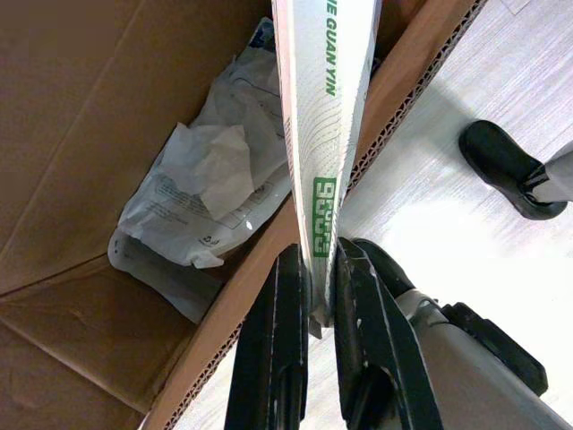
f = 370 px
* **relative depth pixel [533, 256] wrt pixel [376, 279] (meters):** 0.504
* **distant one of pixel [331, 189], pixel [555, 132]:** pixel [555, 132]
* **pixel [490, 246] z-depth (meters):** 0.586
* **3D distance between pixel [461, 193] and pixel [205, 167] (meters):** 0.409
* **range to pixel [205, 167] (meters):** 0.398
* **pixel [461, 193] z-depth (meters):** 0.582
* **line length pixel [376, 279] to pixel [490, 246] (meters):** 0.591
